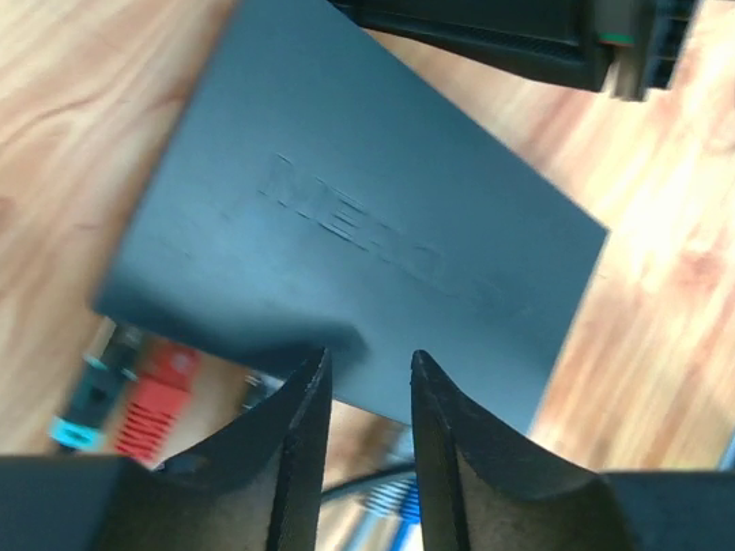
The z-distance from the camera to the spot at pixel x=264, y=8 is 13.5 cm.
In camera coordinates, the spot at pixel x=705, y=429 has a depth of 31.6 cm.
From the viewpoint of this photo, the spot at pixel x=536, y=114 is 21.9 cm away.
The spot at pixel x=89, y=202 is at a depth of 14.3 cm.
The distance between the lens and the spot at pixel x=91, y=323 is 14.6 cm.
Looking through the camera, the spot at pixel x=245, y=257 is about 14.0 cm away.
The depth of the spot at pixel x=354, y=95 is 14.9 cm.
